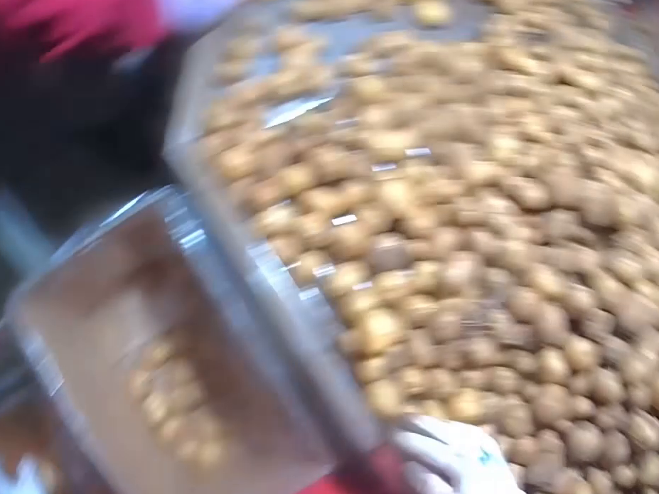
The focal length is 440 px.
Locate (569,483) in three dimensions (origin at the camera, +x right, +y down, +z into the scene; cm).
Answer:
(32.1, 28.4, 44.3)

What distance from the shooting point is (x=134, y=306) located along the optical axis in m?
0.70

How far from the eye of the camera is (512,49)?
2.063 ft

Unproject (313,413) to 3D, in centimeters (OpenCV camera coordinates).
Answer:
(-1.7, 19.7, 49.6)

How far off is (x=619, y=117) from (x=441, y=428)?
20.76 inches

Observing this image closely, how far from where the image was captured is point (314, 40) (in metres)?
0.61

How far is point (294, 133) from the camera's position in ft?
1.87

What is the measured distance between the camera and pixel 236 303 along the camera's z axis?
49.7cm

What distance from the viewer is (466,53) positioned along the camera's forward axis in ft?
2.06

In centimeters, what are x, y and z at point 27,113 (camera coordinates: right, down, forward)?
(-72.2, -36.7, 86.4)

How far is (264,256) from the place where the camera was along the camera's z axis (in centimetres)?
49.9

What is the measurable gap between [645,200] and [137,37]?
66.0 cm

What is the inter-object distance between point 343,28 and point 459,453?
60.8 centimetres

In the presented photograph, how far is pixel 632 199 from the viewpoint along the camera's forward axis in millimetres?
465

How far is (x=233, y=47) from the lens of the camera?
574 mm
